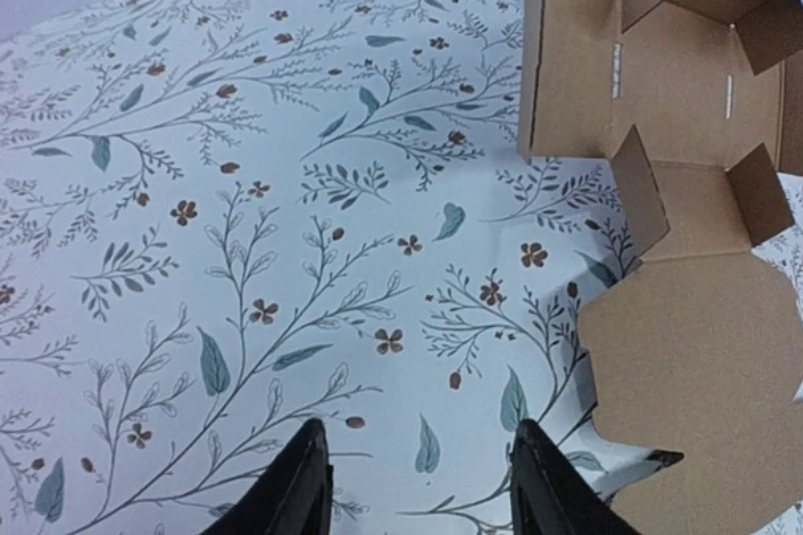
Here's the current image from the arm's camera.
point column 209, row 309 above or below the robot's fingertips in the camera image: above
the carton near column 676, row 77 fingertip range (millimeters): 250
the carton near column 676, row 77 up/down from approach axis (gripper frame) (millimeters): up 61
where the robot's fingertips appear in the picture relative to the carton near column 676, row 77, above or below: below
